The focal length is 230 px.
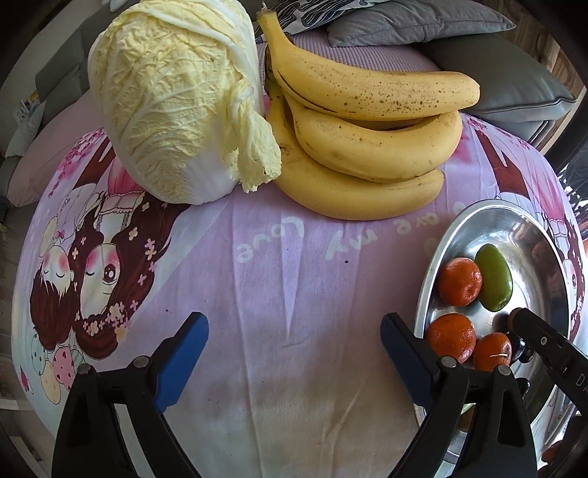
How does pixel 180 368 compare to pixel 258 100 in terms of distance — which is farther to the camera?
pixel 258 100

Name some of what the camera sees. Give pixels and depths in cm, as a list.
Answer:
- pink-lilac cartoon cloth [294,294]: 15.9 cm

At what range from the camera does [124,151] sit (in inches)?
3.86

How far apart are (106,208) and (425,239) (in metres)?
0.336

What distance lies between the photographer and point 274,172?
0.110 metres

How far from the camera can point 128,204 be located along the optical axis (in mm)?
196

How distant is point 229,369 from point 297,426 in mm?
66

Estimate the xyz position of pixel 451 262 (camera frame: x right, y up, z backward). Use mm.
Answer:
(117, -7, -137)

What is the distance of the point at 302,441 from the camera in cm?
12.2

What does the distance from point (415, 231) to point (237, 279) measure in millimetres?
150

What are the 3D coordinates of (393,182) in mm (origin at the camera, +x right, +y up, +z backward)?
(75, 52, -151)

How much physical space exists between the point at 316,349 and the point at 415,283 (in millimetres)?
91

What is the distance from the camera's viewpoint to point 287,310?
156 mm

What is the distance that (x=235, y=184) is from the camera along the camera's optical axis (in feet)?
0.559

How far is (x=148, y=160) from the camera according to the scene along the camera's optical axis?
0.104 m

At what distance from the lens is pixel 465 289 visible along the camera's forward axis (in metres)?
0.125

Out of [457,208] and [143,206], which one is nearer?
[457,208]

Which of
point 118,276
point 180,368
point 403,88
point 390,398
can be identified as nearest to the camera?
point 180,368
